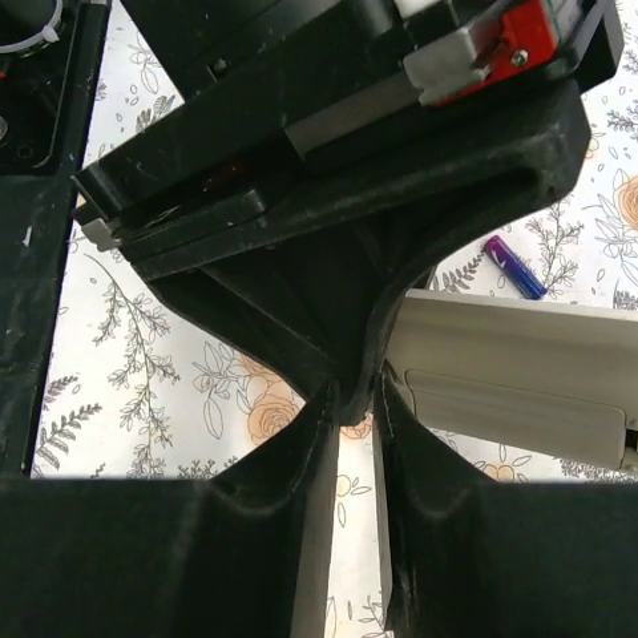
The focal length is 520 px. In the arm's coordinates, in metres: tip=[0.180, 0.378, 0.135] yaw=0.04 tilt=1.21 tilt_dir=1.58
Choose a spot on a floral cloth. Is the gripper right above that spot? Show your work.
Floral cloth: pixel (152, 399)
Spot straight below the gripper: (355, 391)
Gap right in the image ≈ -0.094 m
Gap up in the image ≈ 0.019 m
Image right, in the arm's axes = (cos(yaw), sin(yaw)) = (cos(0.04), sin(0.04)) = (0.999, 0.040)
Image up, in the arm's axes = (-sin(yaw), cos(yaw)) = (-0.040, 0.999)
Move = gap right × image right + gap up × image up = -0.094 × (0.999, 0.040) + 0.019 × (-0.040, 0.999) = (-0.095, 0.015) m
Goal = tip + move = (0.180, 0.378) + (-0.095, 0.015) = (0.085, 0.393) m
Distance to move = √((-0.095)² + 0.015²) = 0.096 m
Lined up (within 0.02 m)? 0.096 ≥ 0.02, so no
